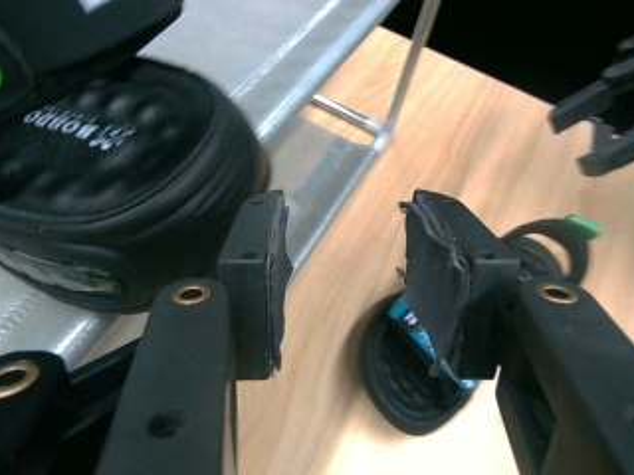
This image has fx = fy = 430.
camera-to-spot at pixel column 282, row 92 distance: 168 mm.
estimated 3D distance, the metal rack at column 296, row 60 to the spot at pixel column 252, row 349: 134 mm.
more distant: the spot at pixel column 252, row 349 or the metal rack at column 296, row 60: The metal rack at column 296, row 60.
